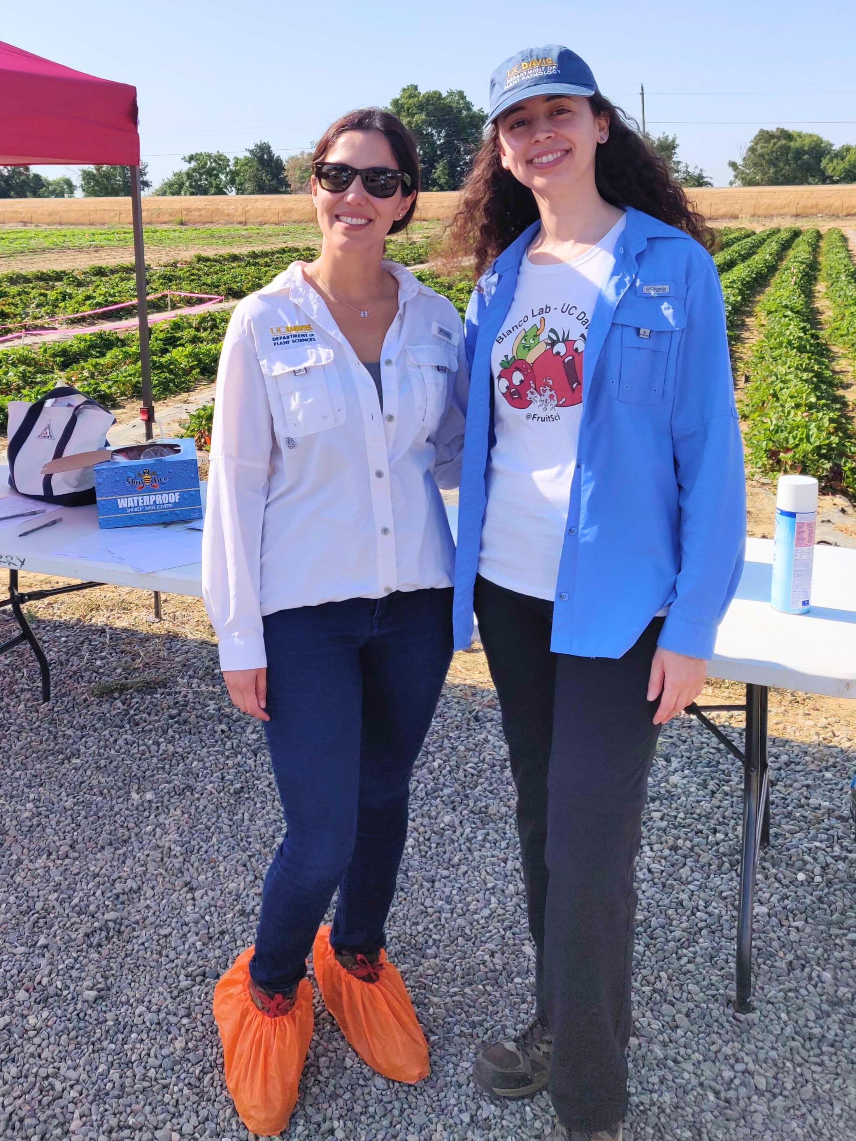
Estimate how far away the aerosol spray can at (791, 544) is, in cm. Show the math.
Endpoints: (798, 474), (790, 614)
True size ≈ 34.9 cm
Size in pixels = √((798 - 790)² + (614 - 474)²) = 140 px
Focal length ≈ 950 px
Depth = focal length · true size / size in pixels = 950 · 34.9 / 140 = 236.8 cm
